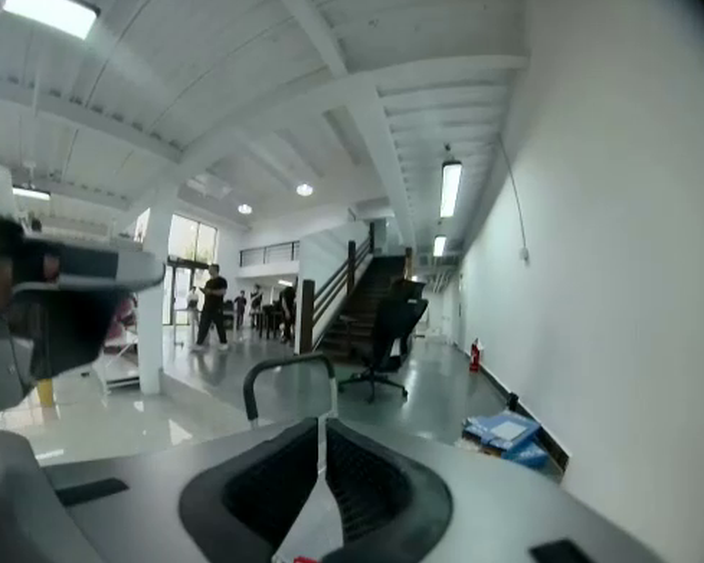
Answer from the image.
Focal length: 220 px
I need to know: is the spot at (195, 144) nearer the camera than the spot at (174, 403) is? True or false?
False
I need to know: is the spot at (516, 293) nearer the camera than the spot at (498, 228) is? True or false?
True
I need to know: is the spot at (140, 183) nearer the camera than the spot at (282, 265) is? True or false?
True
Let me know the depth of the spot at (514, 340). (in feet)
Roughly 5.7 ft
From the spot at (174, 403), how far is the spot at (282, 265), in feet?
Roughly 12.0 ft
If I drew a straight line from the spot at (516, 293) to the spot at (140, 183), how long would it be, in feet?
Roughly 14.4 ft
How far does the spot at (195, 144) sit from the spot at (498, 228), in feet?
Roughly 10.9 ft
